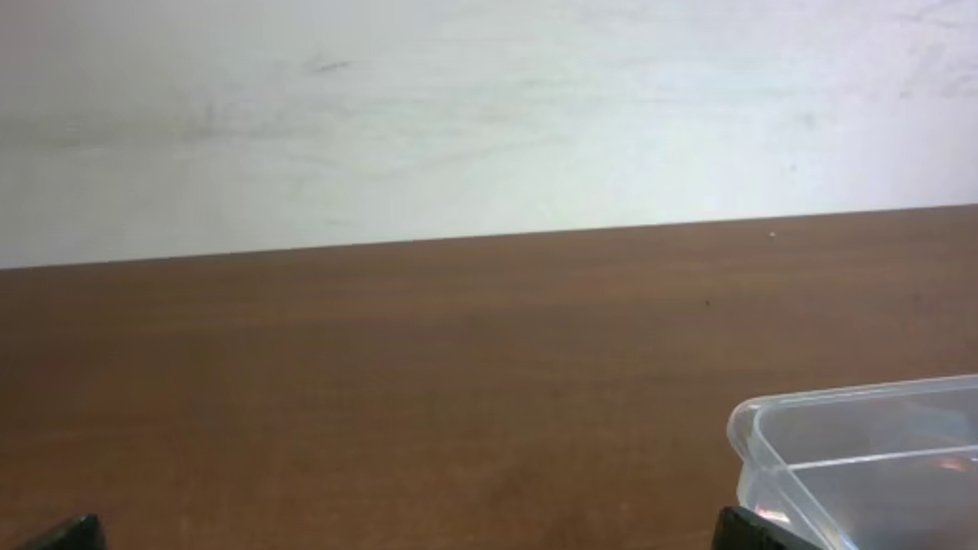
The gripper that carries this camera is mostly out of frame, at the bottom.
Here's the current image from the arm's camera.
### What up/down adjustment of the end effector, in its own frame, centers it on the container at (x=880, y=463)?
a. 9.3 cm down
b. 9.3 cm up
a

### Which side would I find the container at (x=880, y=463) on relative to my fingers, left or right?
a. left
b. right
b

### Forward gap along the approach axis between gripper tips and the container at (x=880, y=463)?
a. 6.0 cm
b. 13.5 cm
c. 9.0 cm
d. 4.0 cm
b

